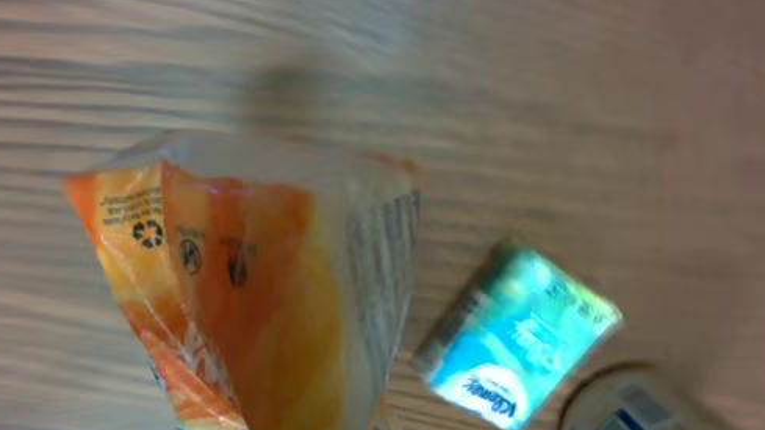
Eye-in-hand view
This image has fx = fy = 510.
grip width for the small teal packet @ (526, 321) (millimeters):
56
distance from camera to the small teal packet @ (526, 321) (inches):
8.5
